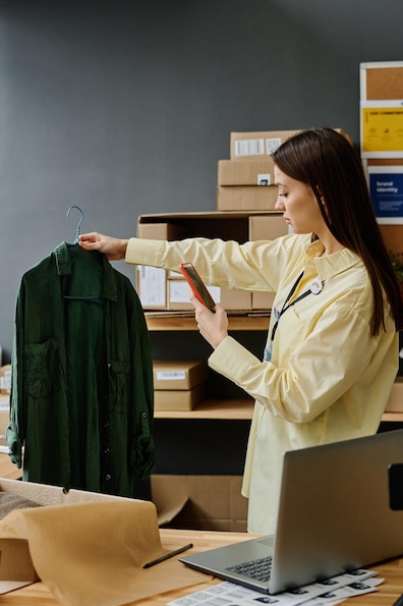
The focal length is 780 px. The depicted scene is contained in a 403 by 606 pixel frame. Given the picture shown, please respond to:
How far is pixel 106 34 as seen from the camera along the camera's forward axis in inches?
154

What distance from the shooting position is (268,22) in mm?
3805

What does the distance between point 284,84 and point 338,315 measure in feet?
6.84

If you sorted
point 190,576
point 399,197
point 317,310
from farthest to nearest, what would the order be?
point 399,197, point 317,310, point 190,576

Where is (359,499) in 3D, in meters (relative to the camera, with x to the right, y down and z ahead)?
(0.30, 0.37, 1.46)

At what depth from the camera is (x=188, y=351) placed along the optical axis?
3.92 metres

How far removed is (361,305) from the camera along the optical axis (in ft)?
6.72

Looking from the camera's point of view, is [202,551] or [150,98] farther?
[150,98]

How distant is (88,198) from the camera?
3961 mm

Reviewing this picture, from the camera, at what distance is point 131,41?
3909 millimetres

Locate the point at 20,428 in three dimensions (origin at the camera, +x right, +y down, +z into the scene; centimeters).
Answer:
(-56, 39, 240)

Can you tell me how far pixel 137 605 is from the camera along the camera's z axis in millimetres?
1364

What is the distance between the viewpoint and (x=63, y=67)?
397 cm

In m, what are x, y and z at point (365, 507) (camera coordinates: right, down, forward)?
(0.31, 0.39, 1.47)

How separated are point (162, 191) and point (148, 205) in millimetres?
98

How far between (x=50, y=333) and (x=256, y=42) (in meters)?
2.05

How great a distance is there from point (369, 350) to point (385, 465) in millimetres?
614

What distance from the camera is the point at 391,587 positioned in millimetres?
1441

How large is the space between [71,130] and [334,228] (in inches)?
87.5

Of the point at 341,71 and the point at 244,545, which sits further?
the point at 341,71

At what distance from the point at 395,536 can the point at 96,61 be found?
10.0 ft

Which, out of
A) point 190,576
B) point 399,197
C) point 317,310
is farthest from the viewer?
point 399,197

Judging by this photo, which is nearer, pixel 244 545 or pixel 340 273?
pixel 244 545
